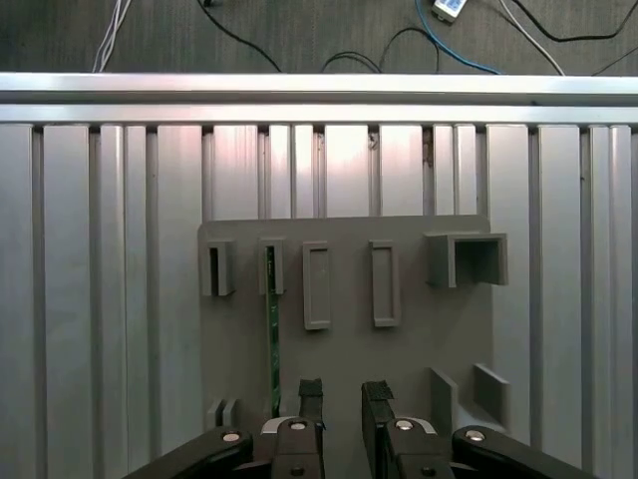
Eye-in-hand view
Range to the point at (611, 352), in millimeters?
It's roughly 292 millimeters from the lens.
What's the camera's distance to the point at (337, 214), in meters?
I'd estimate 0.284 meters.
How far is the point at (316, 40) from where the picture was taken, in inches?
About 43.6 inches from the camera.
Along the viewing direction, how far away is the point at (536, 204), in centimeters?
The point at (536, 204) sits about 29.3 centimeters away.
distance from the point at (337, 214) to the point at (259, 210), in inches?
I'd say 2.2 inches.
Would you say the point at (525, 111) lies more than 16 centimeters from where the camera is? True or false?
true
